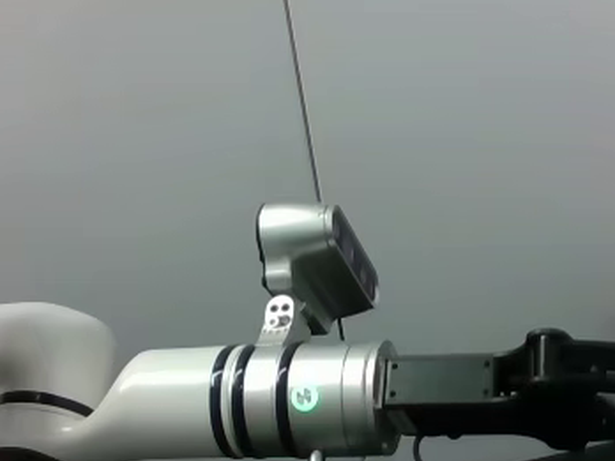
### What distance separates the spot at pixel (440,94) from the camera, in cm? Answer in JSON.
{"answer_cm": 77.2}

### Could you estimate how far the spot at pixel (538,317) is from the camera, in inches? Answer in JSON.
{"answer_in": 31.6}

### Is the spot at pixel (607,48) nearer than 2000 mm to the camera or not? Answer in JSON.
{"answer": true}

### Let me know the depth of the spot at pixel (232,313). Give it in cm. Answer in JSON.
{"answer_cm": 77.1}

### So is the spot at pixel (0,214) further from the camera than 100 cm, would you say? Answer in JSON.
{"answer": false}

